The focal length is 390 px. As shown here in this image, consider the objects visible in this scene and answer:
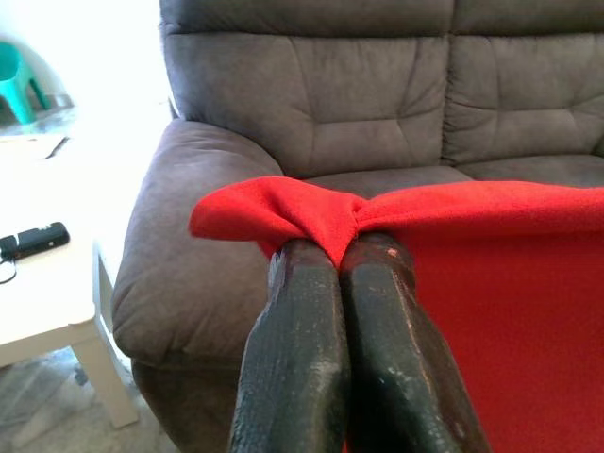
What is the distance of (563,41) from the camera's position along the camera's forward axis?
978 mm

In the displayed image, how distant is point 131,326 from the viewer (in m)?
0.381

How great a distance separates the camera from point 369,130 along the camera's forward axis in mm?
907

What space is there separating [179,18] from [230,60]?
0.135 m

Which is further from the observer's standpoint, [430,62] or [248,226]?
[430,62]

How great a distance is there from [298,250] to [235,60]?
2.761ft

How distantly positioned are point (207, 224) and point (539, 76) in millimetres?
1151

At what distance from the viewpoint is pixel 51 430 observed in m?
0.839

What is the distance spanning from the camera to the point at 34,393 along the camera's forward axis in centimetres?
91.0

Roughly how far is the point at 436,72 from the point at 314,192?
3.209ft

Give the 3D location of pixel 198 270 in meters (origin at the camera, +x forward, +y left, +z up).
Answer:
(0.416, 0.115, -0.050)

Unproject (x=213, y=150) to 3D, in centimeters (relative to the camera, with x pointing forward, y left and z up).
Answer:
(73.7, 17.4, 14.2)

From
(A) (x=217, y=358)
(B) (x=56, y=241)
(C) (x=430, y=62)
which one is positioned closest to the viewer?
(A) (x=217, y=358)

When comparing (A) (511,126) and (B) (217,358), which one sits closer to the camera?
(B) (217,358)

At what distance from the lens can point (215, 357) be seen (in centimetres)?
40.0

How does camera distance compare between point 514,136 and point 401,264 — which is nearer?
point 401,264

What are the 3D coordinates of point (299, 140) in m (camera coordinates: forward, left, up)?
(0.872, 0.011, 0.192)

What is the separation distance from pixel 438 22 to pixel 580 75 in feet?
1.421

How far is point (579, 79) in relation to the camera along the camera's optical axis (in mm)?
1012

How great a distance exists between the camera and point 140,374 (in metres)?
0.451

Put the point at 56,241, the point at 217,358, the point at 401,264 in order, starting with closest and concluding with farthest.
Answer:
the point at 401,264 < the point at 217,358 < the point at 56,241

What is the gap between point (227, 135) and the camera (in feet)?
2.715

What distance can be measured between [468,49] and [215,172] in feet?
2.372
